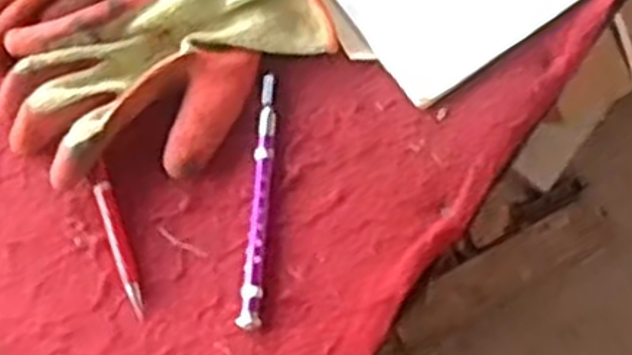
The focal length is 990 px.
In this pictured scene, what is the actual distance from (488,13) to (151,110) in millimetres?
236

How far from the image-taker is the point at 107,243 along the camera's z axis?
62.7cm

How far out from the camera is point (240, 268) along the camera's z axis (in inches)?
24.71

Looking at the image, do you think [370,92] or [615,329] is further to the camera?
[615,329]

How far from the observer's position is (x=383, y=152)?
0.641m

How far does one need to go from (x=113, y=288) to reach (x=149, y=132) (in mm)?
102

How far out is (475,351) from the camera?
1453 mm

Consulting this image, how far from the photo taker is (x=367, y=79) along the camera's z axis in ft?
2.163

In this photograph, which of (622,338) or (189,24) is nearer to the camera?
(189,24)

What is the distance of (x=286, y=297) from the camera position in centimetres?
62.1

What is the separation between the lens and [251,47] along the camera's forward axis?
0.647 meters

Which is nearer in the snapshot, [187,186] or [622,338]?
[187,186]

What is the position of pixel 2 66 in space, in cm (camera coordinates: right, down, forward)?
(-21.3, -7.5, 66.2)

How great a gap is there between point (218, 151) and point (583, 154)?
0.985m

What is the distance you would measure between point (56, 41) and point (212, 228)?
0.524ft

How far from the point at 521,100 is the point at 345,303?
180mm

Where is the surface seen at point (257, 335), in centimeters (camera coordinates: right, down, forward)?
(-3.6, 9.8, 61.5)

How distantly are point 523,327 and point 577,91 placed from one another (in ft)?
1.204

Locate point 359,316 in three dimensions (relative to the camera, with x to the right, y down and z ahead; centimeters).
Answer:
(2.7, 8.6, 61.7)

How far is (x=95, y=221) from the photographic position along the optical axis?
2.078 feet

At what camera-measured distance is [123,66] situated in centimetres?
64.6
